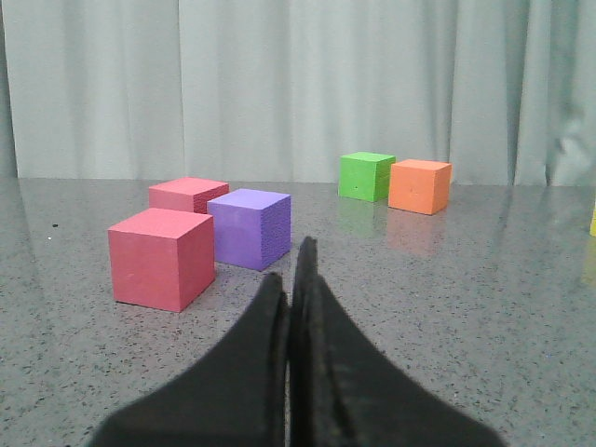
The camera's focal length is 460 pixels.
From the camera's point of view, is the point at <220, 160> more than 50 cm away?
Yep.
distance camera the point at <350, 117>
74.3 cm.
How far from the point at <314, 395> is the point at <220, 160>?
71.3 cm.
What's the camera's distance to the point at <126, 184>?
74.5 cm.
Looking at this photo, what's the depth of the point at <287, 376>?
11.2 cm.
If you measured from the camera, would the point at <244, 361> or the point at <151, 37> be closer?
The point at <244, 361>.
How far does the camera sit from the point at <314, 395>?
7.6 cm.
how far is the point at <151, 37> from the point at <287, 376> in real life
71.2 cm.
